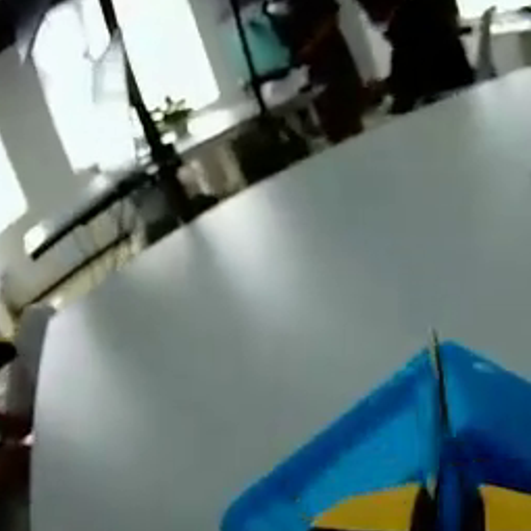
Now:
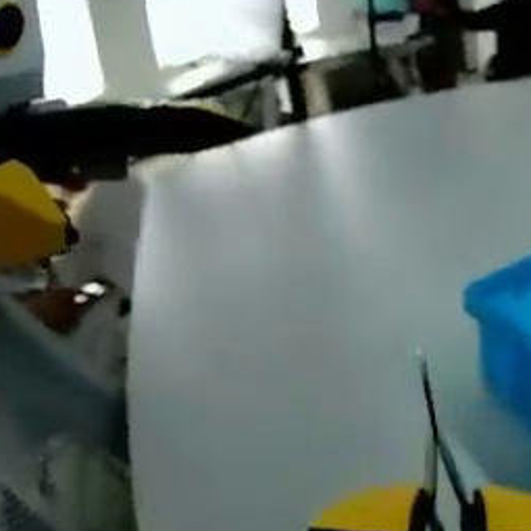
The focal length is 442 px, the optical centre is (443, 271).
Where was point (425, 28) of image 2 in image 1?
[315, 77]
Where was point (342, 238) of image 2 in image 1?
[192, 385]
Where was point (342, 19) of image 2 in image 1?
[235, 86]
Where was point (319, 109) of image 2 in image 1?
[232, 183]
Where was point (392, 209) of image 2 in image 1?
[240, 336]
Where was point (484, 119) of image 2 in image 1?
[351, 182]
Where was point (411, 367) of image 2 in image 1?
out of view
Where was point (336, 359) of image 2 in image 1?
out of view
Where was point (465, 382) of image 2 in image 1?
out of view
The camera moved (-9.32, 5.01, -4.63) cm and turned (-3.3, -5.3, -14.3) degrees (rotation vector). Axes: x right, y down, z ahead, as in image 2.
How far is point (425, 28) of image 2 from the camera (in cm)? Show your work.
Same point in image 1: (315, 77)
Lens distortion: too large to triangulate
Estimated depth ≈ 208.2 cm
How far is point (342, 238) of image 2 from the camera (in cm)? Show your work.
Same point in image 1: (192, 385)
Lens distortion: too large to triangulate
Estimated depth ≈ 35.3 cm
